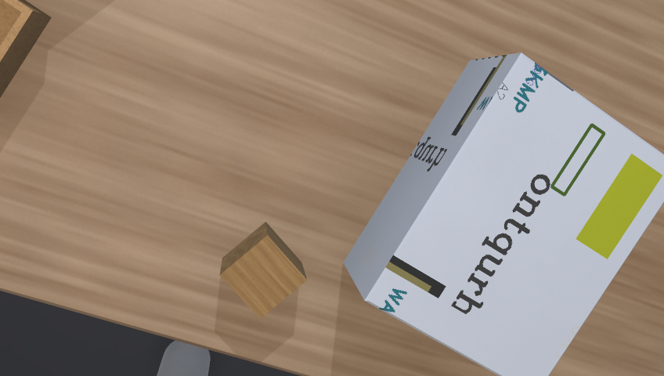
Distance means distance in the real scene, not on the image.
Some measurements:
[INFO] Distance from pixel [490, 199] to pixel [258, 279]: 8.4 cm
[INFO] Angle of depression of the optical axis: 78 degrees
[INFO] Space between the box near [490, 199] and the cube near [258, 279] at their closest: 1.6 cm
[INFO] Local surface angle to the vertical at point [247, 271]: 90 degrees
